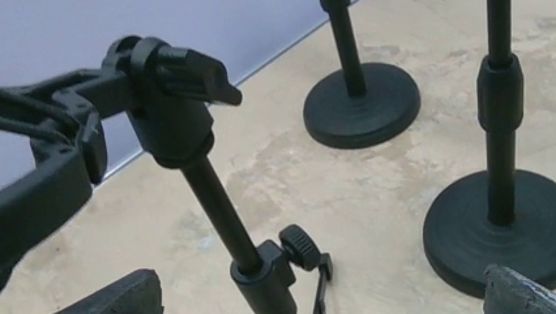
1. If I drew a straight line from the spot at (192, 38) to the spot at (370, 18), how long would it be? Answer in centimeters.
Around 20.0 centimeters
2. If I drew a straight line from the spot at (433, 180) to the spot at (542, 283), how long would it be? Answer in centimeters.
Around 12.8 centimeters
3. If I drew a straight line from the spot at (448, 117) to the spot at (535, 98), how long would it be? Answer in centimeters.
Around 7.6 centimeters
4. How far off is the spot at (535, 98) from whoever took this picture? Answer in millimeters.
Around 480 millimeters
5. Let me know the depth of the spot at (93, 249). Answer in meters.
Around 0.508 meters
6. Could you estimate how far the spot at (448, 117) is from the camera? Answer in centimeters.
Around 49.4 centimeters
